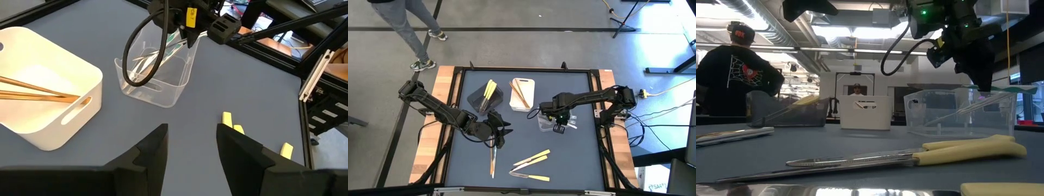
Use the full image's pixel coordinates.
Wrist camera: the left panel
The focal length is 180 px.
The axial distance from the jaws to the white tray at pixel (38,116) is 17.3 centimetres.
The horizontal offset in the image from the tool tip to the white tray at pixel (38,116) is 24.5 centimetres left.
